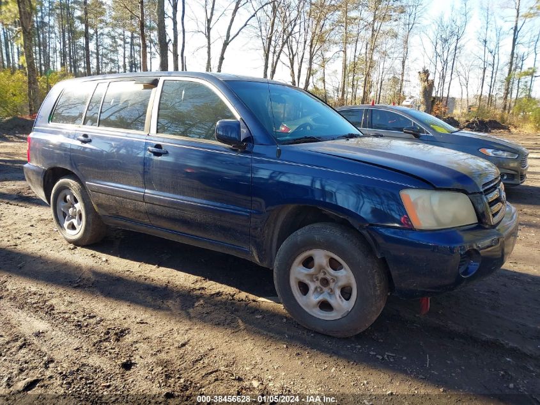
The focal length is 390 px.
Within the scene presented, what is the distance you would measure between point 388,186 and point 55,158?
3634 mm

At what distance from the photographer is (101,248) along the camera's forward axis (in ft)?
14.6

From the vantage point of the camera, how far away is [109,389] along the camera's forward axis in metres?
2.20

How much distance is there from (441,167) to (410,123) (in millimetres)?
5312

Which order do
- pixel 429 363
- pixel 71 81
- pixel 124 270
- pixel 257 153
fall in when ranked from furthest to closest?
pixel 71 81 > pixel 124 270 > pixel 257 153 > pixel 429 363

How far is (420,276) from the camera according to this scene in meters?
2.43

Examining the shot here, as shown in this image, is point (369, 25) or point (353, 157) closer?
point (353, 157)

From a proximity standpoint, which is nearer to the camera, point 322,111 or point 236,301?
point 236,301

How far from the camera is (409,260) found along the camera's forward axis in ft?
7.95

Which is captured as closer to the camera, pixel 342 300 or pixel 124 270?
pixel 342 300

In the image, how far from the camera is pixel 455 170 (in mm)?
2662

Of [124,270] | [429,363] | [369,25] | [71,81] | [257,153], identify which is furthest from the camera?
[369,25]

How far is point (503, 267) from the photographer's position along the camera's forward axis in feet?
13.5

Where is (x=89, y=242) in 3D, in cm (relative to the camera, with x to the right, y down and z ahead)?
(-200, 44, 437)

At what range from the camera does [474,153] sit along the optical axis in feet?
23.4

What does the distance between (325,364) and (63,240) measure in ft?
11.8

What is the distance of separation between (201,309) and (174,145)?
4.61ft

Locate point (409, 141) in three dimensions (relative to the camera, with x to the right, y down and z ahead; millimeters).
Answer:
(1293, -561, 3646)

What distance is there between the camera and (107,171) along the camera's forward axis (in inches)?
153

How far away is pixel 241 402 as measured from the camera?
212 cm

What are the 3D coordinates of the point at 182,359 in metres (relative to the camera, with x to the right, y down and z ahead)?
(-0.55, 0.99, 2.47)

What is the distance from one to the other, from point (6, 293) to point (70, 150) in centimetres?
159

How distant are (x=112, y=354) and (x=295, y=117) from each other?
234 cm
